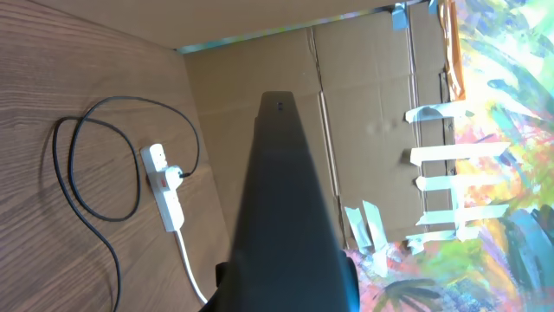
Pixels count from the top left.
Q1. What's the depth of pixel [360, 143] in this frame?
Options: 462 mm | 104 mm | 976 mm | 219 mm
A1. 976 mm

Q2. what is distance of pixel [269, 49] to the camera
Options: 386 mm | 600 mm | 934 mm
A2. 934 mm

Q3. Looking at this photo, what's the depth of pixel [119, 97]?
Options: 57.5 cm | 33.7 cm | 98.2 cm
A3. 57.5 cm

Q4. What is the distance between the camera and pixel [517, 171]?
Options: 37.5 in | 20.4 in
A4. 37.5 in

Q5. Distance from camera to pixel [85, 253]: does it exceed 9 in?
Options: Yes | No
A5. Yes

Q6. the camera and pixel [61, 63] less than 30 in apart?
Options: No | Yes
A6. Yes

